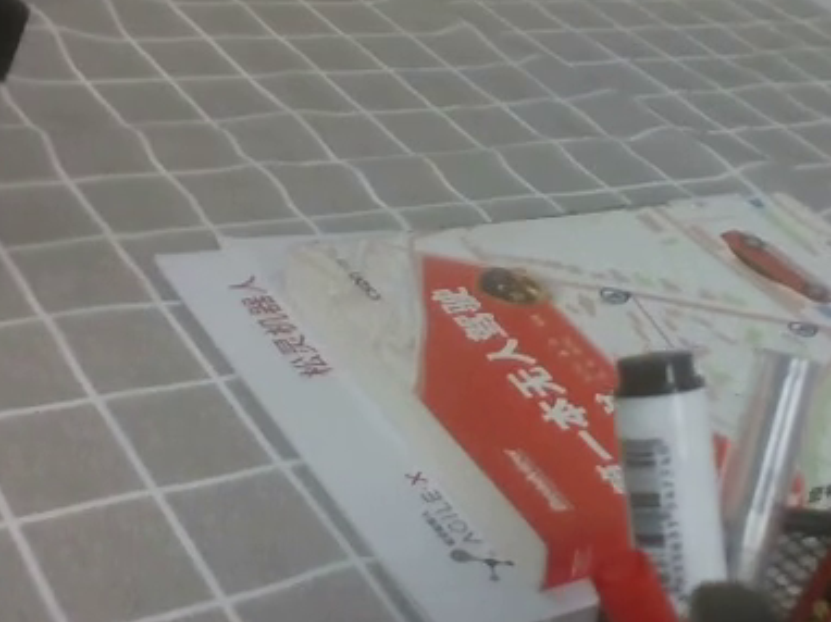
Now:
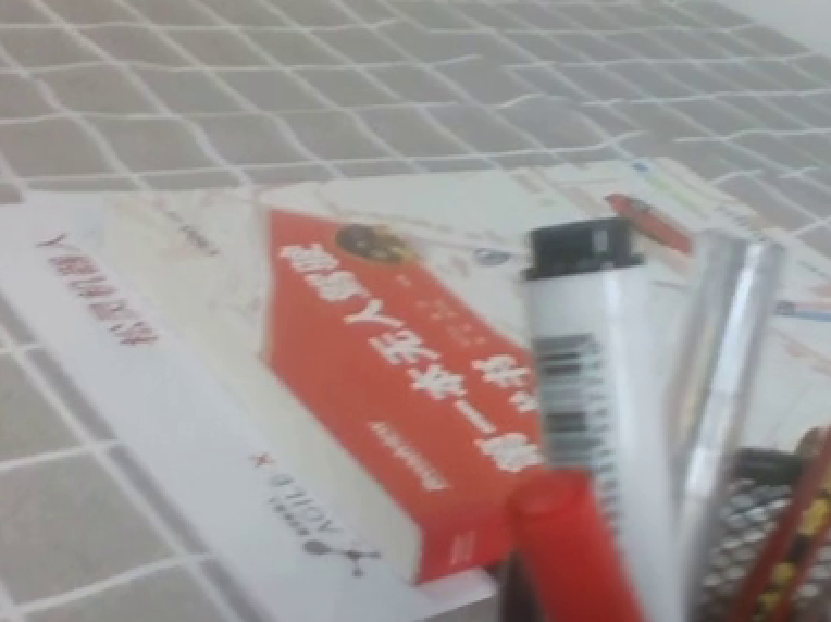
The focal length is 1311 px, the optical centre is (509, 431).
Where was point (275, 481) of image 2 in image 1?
[427, 497]
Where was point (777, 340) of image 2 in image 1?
out of view
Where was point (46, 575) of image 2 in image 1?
[248, 573]
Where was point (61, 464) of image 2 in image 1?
[257, 479]
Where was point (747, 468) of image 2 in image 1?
[795, 525]
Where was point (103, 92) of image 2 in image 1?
[281, 139]
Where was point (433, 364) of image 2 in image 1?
[561, 397]
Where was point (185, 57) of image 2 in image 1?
[351, 102]
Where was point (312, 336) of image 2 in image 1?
[458, 372]
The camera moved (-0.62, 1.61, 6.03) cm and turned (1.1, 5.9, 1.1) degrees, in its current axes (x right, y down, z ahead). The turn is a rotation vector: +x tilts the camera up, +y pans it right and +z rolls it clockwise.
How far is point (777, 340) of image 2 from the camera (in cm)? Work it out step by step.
Match in image 1: out of view, so can't triangulate
Estimated depth ≈ 42.4 cm
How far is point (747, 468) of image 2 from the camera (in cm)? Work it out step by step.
Match in image 1: (795, 525)
Lens distortion: small
Corrected for the turn = (795, 525) rotated by (-1.1, -5.9, -1.1) degrees = (658, 544)
Disparity in x = 658 - 747 = -89 px
Pixels from centre = 658 - 509 = 149 px
Depth = (focal length * move right - pixels from centre * move ahead) / disparity = (1311 * (-0.62) - 149 * 6.03) / (-89) = (-812.82 - 898.47) / (-89) = -1711.29 / (-89) = 19.2 cm
